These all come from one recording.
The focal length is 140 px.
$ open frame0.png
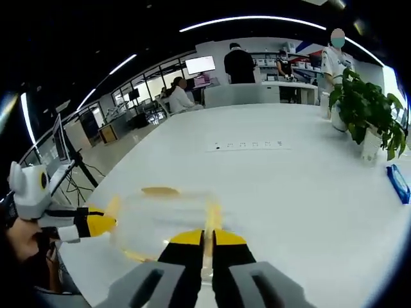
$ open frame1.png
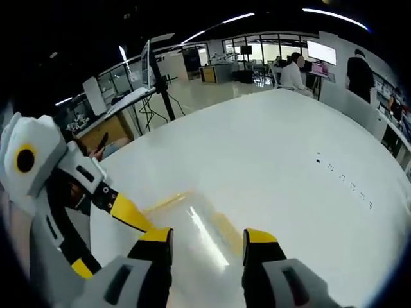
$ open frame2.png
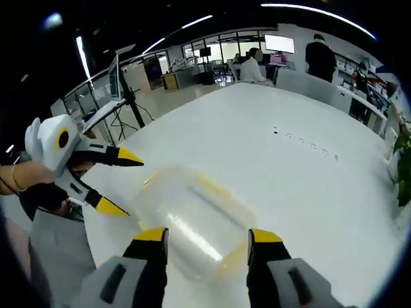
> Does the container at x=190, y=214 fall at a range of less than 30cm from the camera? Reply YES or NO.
YES
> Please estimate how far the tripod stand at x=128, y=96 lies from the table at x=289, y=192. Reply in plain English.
Around 86.9cm, point to point.
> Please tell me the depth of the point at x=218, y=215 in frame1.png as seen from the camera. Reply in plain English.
Looks like 20.7cm.
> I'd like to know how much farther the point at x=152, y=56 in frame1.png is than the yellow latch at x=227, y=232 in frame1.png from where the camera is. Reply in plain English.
Estimated 26.2cm.
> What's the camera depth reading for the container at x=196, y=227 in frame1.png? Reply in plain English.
Roughly 19.7cm.
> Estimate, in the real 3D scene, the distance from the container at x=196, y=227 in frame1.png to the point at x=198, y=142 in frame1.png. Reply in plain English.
Looks like 22.0cm.
